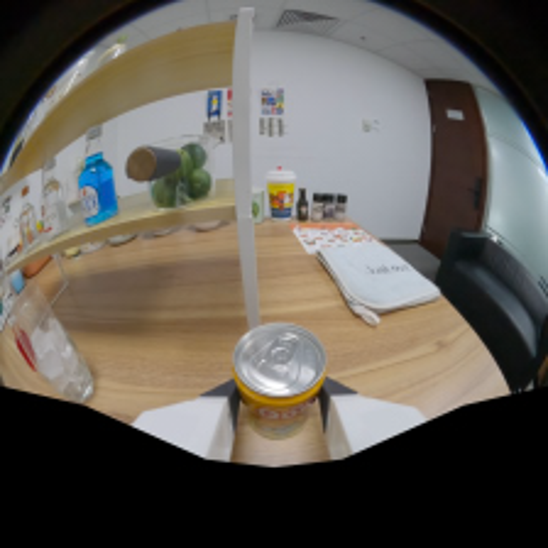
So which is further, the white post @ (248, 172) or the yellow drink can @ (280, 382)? the white post
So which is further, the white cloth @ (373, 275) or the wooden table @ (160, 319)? the white cloth
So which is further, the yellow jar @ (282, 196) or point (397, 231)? point (397, 231)
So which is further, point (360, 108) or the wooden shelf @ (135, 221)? point (360, 108)
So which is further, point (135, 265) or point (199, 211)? point (135, 265)
